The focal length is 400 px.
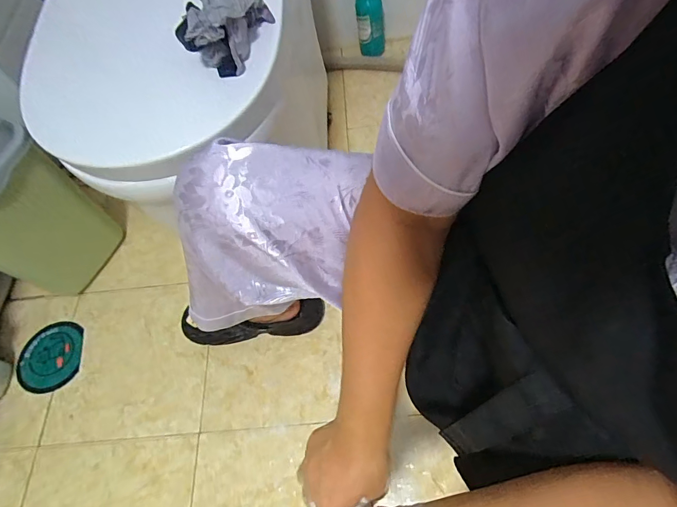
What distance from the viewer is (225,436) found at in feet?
2.425

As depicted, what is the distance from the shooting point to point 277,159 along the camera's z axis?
0.360 metres

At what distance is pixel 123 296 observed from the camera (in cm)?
91.1

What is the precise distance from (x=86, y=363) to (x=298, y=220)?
72.7cm

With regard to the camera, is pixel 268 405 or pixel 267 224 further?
pixel 268 405

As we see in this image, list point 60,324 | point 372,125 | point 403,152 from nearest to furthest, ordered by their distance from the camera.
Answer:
point 403,152 < point 60,324 < point 372,125

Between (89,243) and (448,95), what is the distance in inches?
35.19

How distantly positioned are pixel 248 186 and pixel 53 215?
2.110 feet

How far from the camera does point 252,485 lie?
0.686 m

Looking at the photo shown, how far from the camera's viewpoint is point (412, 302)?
33.6 centimetres

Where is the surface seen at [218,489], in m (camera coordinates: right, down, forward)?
(-0.206, 0.410, 0.695)

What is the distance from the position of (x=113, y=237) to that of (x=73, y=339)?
23.0 cm

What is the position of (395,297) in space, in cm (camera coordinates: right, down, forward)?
(4.9, 3.8, 33.0)

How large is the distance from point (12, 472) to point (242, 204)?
789 mm

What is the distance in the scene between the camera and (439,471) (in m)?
0.658

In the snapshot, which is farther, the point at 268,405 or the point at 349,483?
the point at 268,405

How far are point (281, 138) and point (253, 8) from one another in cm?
61.3

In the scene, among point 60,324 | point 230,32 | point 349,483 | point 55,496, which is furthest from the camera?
point 60,324

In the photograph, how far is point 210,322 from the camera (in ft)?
2.049

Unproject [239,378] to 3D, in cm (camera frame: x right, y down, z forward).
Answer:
(-19.3, 24.7, 79.0)

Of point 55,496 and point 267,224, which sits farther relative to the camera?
point 55,496

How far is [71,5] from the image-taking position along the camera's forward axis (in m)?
0.722

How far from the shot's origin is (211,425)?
753 mm
